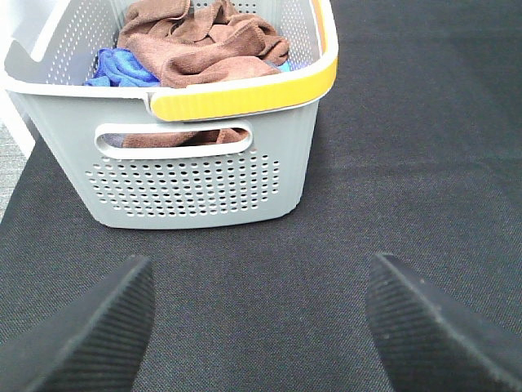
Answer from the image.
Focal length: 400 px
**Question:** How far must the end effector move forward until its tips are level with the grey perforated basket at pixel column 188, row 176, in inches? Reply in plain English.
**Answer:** Along where the gripper points, the separation between its tips and the grey perforated basket at pixel column 188, row 176 is 8.9 inches.

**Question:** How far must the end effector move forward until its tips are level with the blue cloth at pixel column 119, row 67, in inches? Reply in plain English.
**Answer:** Along where the gripper points, the separation between its tips and the blue cloth at pixel column 119, row 67 is 15.8 inches.

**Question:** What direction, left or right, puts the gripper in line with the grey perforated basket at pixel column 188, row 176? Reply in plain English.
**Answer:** With respect to the fingers, the grey perforated basket at pixel column 188, row 176 is located on the left.

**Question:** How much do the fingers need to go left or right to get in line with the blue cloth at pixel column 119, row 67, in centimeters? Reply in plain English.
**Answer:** The off-center distance of the blue cloth at pixel column 119, row 67 from the gripper centerline is 16.2 centimeters left.

